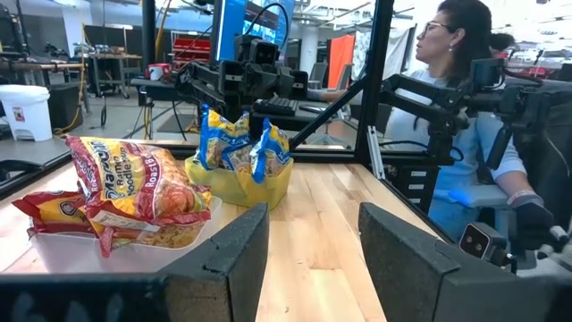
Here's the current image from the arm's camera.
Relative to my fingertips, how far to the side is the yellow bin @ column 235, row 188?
Left 4.2 in
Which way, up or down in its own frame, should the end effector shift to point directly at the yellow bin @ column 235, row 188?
Down
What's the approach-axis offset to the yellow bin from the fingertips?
14.9 in
